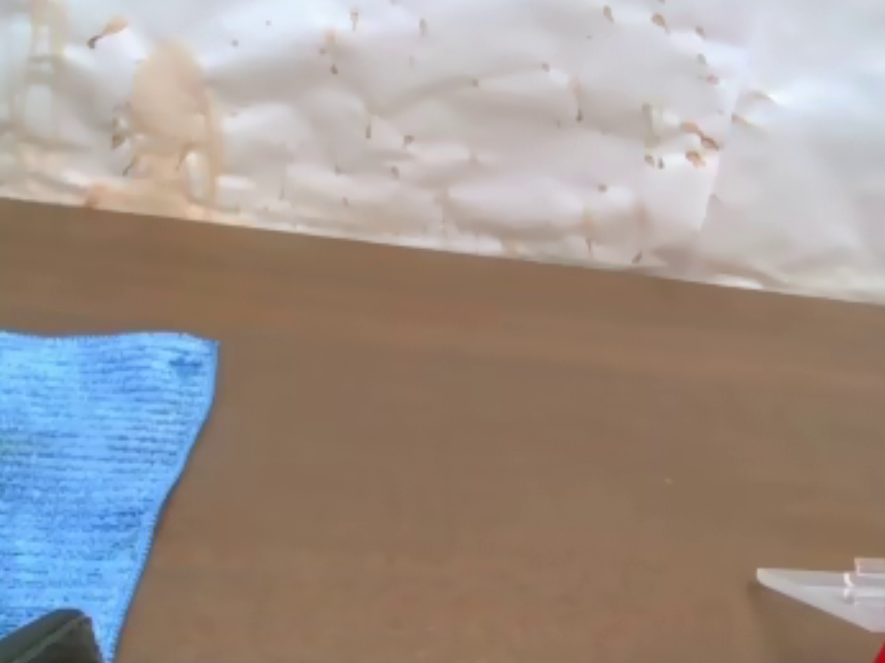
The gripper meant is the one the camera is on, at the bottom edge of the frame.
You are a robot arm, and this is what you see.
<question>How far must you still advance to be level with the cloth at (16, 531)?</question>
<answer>17 centimeters</answer>
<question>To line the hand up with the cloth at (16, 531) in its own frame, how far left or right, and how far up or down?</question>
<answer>19 centimeters to the left / 13 centimeters down</answer>
